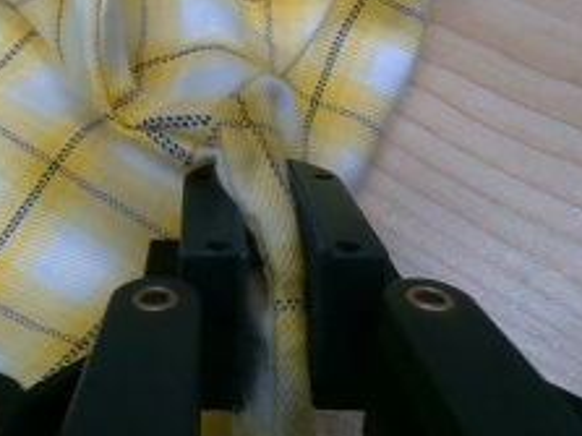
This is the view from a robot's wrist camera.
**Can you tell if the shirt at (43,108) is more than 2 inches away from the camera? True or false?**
true

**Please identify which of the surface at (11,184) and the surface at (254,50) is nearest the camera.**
the surface at (11,184)

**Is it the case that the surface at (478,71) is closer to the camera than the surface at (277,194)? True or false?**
false

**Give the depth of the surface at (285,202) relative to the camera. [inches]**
3.4 inches

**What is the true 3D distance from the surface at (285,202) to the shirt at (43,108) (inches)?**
2.1 inches

